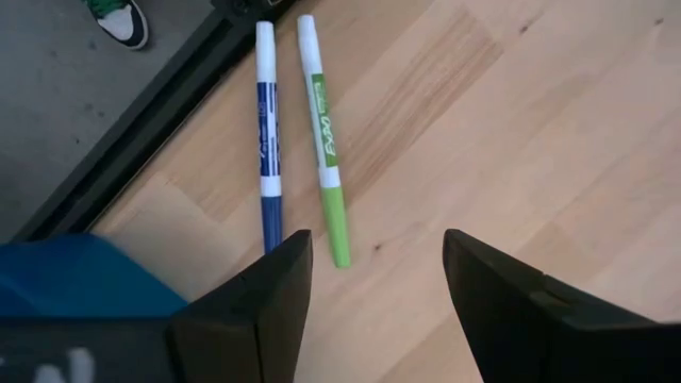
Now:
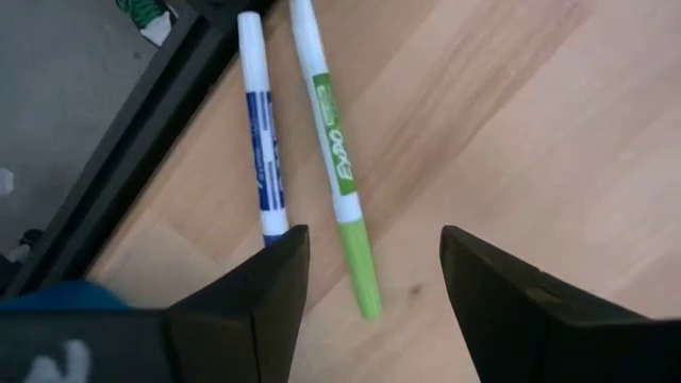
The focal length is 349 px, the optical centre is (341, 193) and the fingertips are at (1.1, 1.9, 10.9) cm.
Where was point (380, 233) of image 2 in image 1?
[353, 200]
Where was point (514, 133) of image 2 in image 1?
[453, 130]
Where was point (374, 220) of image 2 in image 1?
[349, 189]
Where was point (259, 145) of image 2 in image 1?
[265, 123]
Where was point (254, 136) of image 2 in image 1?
[262, 116]
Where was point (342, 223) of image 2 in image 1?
[324, 188]
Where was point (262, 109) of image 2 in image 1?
[270, 95]
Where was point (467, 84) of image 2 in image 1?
[422, 91]
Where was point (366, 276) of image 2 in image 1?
[341, 232]
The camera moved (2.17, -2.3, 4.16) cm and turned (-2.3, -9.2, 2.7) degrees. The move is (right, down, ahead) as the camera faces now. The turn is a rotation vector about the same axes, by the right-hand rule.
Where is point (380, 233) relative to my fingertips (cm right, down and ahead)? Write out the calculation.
Match in image 1: (353, 200)
Lens distortion: small
Without the rotation = (353, 200) rotated by (2.3, 9.2, -2.7) degrees = (410, 184)
Shift in y = 184 - 233 = -49 px
Pixels from centre = 184 - 193 = -9 px
Depth = (focal length * move down - pixels from centre * move ahead) / shift = (349 * (-2.3) - (-9) * 4.16) / (-49) = (-802.7 - (-37.44)) / (-49) = -765.26 / (-49) = 15.6 cm
Right of the camera = (x - centre x) * depth / focal length = (380 - 341) * 15.6 / 349 = 1.7 cm
Down from the camera = (y - centre y) * depth / focal length = (233 - 193) * 15.6 / 349 = 1.8 cm
From the fingertips = (right, down, depth) - fingertips = (1.7, 1.8, 15.6) - (1.1, 1.9, 10.9) = (0.6, -0.1, 4.7) cm
Between the fingers? no
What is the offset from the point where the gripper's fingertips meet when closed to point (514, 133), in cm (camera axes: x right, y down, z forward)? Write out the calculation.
Match in image 1: (453, 130)
Lens distortion: small
Without the rotation = (453, 130) rotated by (2.3, 9.2, -2.7) degrees = (516, 104)
Shift in y = 104 - 133 = -29 px
Pixels from centre = 104 - 193 = -89 px
Depth = (focal length * move down - pixels from centre * move ahead) / shift = (349 * (-2.3) - (-89) * 4.16) / (-29) = (-802.7 - (-370.24)) / (-29) = -432.46 / (-29) = 14.9 cm
Right of the camera = (x - centre x) * depth / focal length = (514 - 341) * 14.9 / 349 = 7.4 cm
Down from the camera = (y - centre y) * depth / focal length = (133 - 193) * 14.9 / 349 = -2.6 cm
From the fingertips = (right, down, depth) - fingertips = (7.4, -2.6, 14.9) - (1.1, 1.9, 10.9) = (6.3, -4.5, 4.0) cm
Between the fingers? no
